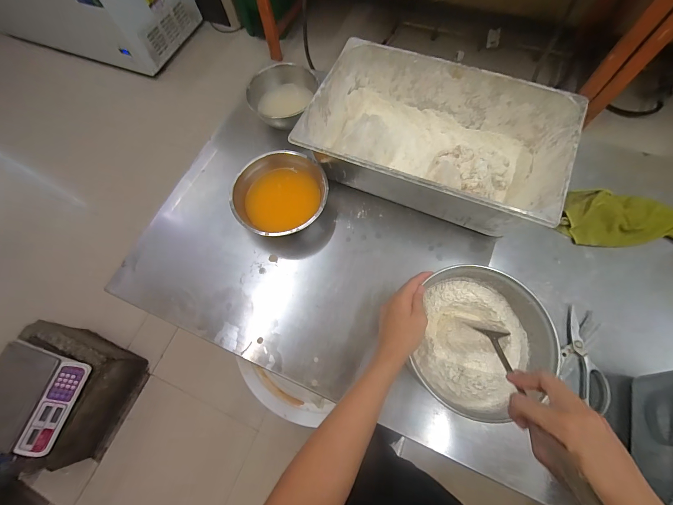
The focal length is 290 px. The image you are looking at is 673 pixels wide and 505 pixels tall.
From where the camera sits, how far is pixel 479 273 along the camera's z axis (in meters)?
0.51

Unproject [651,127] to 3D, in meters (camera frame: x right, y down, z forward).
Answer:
(1.941, -0.767, 1.786)

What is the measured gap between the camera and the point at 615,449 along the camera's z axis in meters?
0.28

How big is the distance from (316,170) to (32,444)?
1522 mm

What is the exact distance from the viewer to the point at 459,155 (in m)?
0.67

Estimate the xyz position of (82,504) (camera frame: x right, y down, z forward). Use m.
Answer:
(-1.175, 1.168, 1.340)

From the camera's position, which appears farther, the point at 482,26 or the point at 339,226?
the point at 482,26

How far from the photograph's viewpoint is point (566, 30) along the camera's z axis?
1.87m

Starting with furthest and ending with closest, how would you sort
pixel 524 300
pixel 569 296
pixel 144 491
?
1. pixel 144 491
2. pixel 569 296
3. pixel 524 300

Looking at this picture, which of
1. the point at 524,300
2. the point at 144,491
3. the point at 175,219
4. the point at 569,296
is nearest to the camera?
the point at 524,300

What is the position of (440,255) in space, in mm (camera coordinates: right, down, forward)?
(231, 7, 646)

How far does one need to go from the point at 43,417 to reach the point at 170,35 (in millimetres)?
2288

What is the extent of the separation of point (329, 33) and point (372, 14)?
39.3cm

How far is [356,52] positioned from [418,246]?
0.47 m

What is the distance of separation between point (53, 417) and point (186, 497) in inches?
29.10

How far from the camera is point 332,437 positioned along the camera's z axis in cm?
36.5

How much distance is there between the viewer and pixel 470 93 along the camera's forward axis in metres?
0.67

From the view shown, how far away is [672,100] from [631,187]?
6.264ft

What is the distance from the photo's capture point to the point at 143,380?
141.7 centimetres

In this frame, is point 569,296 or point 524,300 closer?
point 524,300

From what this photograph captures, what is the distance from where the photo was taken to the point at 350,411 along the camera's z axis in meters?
0.39

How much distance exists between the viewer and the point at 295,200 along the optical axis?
68.8 centimetres

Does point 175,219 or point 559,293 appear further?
point 175,219
